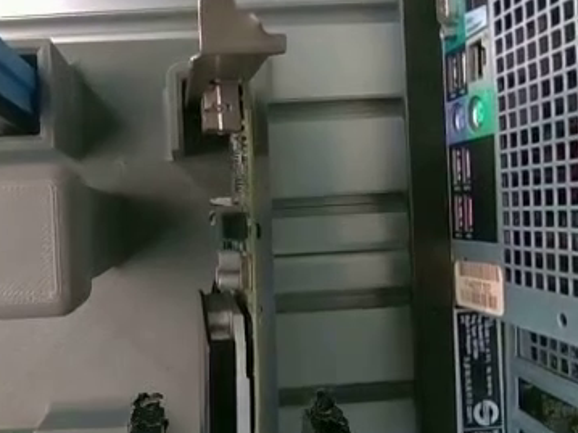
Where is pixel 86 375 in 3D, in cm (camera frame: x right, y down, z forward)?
(-8.3, 6.5, 25.0)

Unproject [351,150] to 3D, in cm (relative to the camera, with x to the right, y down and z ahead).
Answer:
(2.5, -2.7, 27.0)

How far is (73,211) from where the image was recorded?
4.57 inches

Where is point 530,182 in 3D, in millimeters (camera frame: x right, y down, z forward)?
(72, -10, 201)

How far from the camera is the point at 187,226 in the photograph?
257 mm

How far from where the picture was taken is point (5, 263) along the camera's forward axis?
0.365ft

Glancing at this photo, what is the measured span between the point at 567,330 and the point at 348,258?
0.10 metres

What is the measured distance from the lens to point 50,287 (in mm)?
113

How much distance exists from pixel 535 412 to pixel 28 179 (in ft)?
0.67

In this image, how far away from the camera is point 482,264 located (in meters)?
0.23

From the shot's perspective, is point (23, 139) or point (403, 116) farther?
point (403, 116)

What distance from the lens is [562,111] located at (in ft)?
0.61

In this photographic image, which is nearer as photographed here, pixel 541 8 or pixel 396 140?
pixel 541 8

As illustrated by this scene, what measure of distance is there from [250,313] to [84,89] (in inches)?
4.95

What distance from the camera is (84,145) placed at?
9.81 inches

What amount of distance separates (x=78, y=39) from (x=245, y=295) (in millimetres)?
140

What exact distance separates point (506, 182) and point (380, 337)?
8.8 centimetres

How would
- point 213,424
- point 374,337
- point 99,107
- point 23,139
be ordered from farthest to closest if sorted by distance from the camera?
point 374,337, point 99,107, point 23,139, point 213,424

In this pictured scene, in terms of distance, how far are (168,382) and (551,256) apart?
15.0 centimetres

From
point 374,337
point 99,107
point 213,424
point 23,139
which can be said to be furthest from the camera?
point 374,337

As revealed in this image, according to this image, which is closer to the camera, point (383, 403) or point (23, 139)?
point (23, 139)

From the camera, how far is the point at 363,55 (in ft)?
0.89

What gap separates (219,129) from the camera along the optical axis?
18.0 cm
